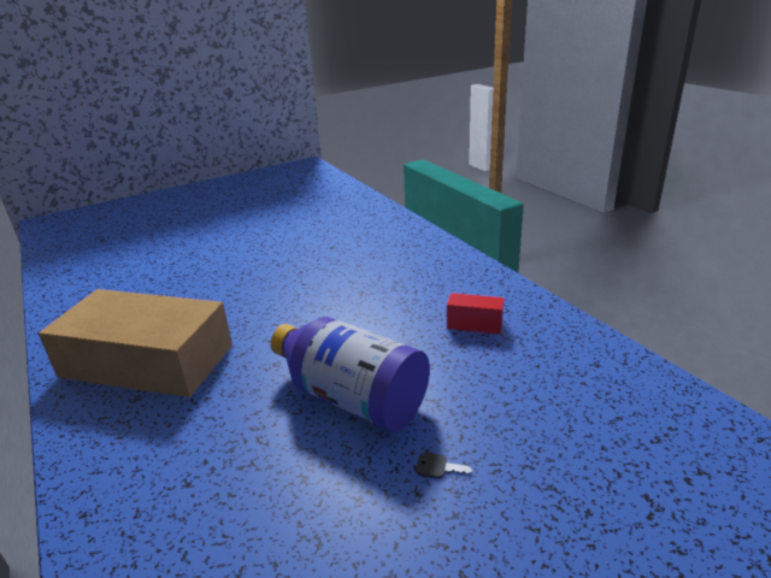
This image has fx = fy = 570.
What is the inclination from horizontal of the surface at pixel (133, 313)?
0 deg.
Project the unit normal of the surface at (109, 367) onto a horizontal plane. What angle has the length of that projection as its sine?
90 deg.
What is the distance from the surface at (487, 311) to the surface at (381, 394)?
18.4 cm.
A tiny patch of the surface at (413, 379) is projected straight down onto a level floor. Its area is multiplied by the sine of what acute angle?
0 deg.
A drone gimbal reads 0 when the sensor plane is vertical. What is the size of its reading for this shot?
30 deg.
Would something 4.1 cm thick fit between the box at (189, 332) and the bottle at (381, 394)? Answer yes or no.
Yes.
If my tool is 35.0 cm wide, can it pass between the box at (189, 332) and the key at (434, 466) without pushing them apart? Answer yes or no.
No.
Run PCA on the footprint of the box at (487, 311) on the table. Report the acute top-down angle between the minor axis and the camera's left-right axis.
74 deg.
